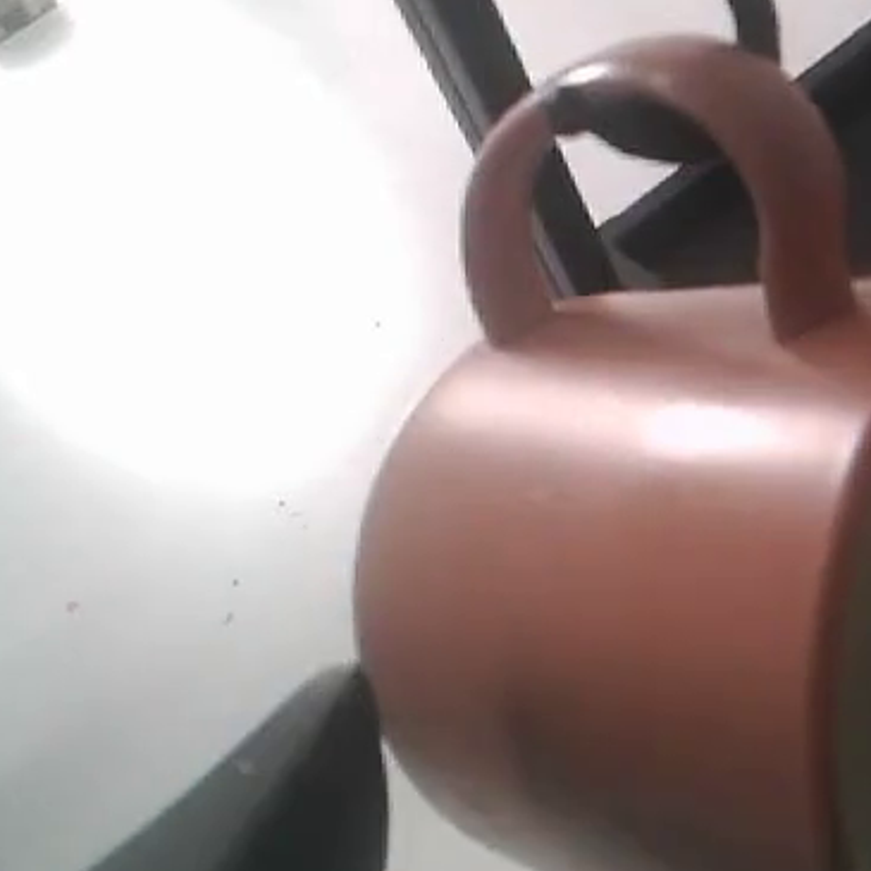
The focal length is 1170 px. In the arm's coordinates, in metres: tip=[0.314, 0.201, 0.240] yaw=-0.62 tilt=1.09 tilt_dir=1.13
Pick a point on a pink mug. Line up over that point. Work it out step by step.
Pink mug: pixel (609, 607)
Spot straight below the gripper: (620, 766)
Offset right in the picture ≈ 0.003 m
Offset up in the picture ≈ 0.010 m
Picture right, in the arm's axes = (cos(yaw), sin(yaw)) = (cos(-0.62), sin(-0.62)) = (0.814, -0.581)
Picture up, in the arm's axes = (-sin(yaw), cos(yaw)) = (0.581, 0.814)
Move = offset right × picture right + offset up × picture up = 0.003 × (0.814, -0.581) + 0.010 × (0.581, 0.814) = (0.008, 0.006) m
Goal = tip + move = (0.314, 0.201) + (0.008, 0.006) = (0.322, 0.207) m
Distance to move = √(0.008² + 0.006²) = 0.010 m
Already lined up (within 0.02 m)? 0.010 < 0.02, so yes
